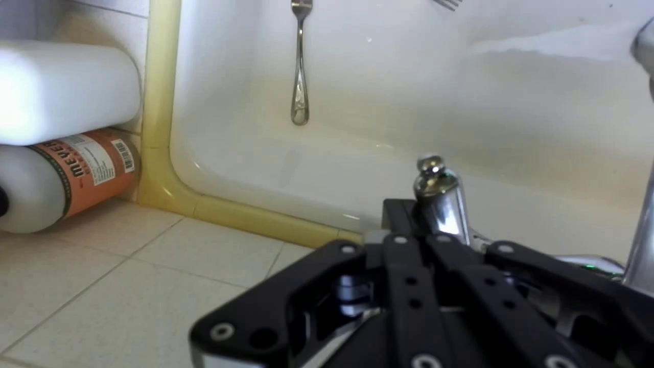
Query: Please determine how far apart the white bottle at (66, 92) and the surface at (375, 237) are.
Result: about 26.4cm
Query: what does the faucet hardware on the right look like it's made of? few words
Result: shiny chrome-like metal
Query: Can you tell how far the surface at (179, 255) is from the camera?
Result: about 32.3cm
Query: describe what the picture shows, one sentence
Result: A black gripper is over a white sink with yellow edge trim, with silverware in the basin and bottles lying on the tiled counter at left.
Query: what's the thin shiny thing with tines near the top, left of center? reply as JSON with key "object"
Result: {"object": "fork"}
Query: The white bottle at (66, 92): less than 35cm from camera? (Y/N)
Result: Y
